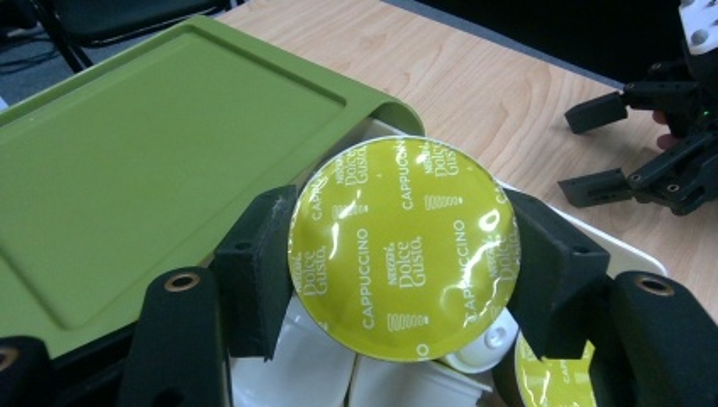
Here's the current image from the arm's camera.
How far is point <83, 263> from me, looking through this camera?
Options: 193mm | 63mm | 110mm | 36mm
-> 110mm
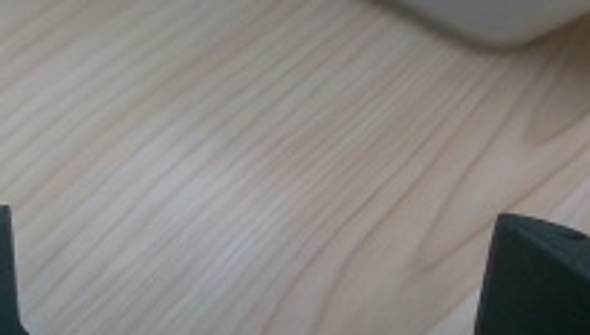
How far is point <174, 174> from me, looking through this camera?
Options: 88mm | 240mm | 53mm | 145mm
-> 145mm
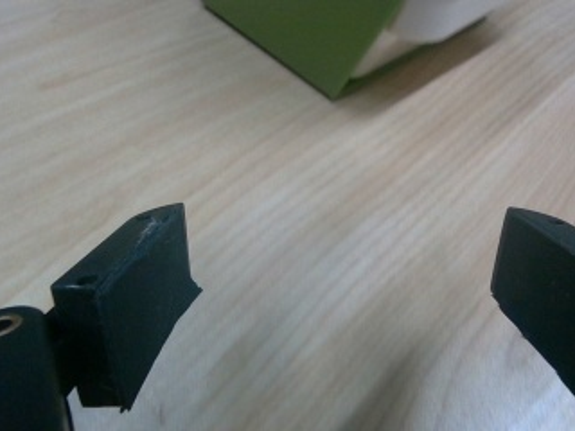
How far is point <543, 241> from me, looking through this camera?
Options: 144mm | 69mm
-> 69mm
